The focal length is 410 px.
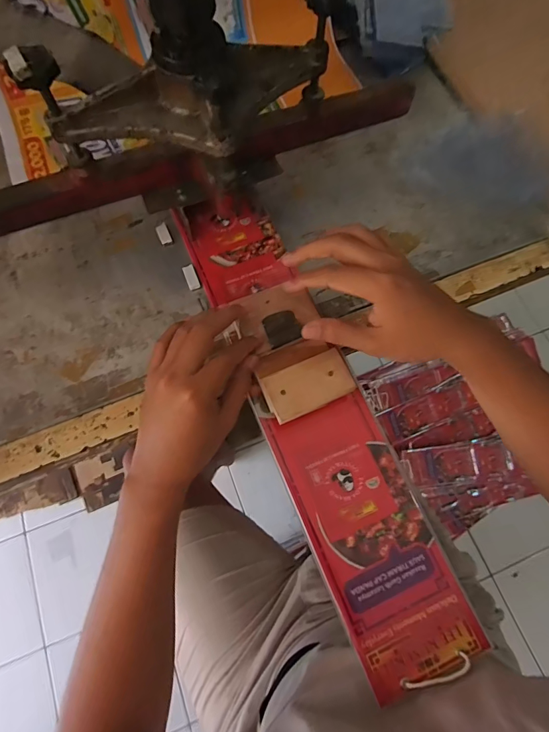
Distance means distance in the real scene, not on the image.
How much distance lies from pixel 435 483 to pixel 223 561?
2.872ft

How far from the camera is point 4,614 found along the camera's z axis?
3.706 feet

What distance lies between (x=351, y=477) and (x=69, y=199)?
39.0 cm

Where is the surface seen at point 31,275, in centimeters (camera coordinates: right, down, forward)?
(-27.0, -10.0, 45.0)

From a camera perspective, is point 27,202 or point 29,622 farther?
point 29,622

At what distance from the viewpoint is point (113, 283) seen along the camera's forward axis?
45.0 centimetres

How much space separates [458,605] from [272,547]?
12.83 inches

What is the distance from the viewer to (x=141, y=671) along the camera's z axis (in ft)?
1.129

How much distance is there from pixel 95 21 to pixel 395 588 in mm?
728

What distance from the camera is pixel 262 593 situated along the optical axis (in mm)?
568

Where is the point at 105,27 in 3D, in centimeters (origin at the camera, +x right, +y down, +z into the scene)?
(-21.7, -43.3, 51.9)

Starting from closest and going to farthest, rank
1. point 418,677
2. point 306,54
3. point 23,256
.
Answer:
point 418,677, point 306,54, point 23,256

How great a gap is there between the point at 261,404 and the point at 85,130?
0.285m

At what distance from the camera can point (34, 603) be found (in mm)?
1150

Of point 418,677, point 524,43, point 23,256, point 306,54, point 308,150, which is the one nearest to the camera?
point 418,677

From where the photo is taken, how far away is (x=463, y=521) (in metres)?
1.236

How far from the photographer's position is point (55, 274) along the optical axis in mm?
452

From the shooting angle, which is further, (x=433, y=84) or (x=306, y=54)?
(x=433, y=84)

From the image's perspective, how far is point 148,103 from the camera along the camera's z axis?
35.1cm

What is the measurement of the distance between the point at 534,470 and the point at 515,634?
108.7cm

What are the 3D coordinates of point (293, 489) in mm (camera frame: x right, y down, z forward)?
(18, 115, 378)

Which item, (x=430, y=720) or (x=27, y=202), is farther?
(x=27, y=202)

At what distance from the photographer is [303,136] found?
1.408 feet
